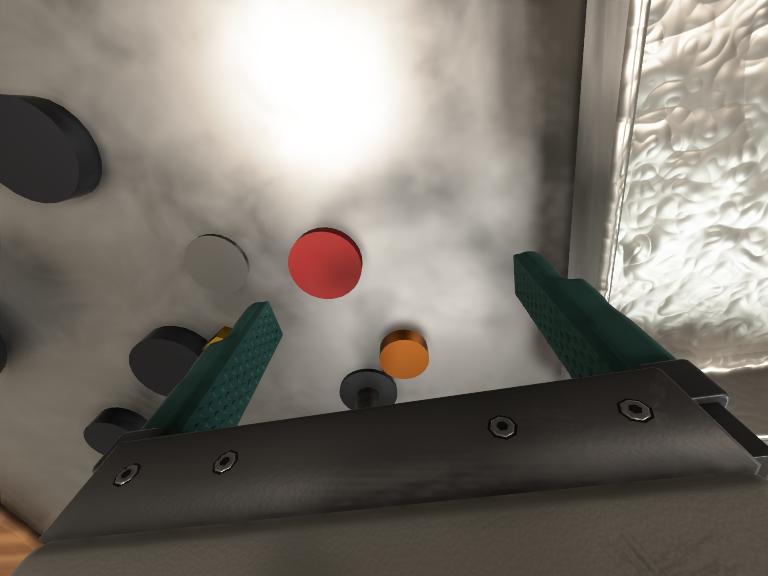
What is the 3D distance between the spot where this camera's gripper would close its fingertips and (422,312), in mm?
113

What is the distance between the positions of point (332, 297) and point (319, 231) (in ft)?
0.17

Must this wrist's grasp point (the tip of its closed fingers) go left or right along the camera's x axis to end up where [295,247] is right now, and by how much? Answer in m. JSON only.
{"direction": "left", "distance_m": 0.063}

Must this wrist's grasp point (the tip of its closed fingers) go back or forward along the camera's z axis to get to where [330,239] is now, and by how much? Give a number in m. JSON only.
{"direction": "forward", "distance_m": 0.072}

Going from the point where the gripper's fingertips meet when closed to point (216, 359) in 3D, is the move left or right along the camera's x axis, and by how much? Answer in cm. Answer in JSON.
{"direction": "left", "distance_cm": 6.2}

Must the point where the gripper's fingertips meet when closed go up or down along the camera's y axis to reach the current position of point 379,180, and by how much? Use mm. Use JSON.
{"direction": "up", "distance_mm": 74}

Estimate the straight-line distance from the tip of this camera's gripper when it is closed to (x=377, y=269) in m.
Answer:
0.10

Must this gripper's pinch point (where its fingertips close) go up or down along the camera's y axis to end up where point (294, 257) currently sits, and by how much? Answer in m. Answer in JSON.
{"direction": "up", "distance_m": 0.026}

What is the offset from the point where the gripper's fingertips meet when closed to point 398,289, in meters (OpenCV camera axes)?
(0.008, -0.003, 0.100)

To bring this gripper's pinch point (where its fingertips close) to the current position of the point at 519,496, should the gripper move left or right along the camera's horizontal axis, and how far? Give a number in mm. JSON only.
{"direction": "right", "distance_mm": 16}

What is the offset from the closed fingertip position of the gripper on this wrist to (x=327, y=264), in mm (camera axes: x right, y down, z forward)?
(-42, -21, 81)

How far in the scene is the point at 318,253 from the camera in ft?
0.75

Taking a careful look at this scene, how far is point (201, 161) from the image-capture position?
213 millimetres

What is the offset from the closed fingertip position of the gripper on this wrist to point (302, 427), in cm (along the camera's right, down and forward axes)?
(-1.9, 2.3, -8.8)

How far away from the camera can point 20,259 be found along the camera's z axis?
249 mm

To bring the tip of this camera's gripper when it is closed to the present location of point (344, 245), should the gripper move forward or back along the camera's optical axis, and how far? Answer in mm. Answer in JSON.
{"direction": "forward", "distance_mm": 74}

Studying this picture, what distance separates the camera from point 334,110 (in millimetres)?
198

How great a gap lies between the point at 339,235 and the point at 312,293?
50 mm

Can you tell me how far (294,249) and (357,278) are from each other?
0.05 metres

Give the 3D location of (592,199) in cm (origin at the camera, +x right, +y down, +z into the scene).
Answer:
(11.3, -4.8, 18.0)
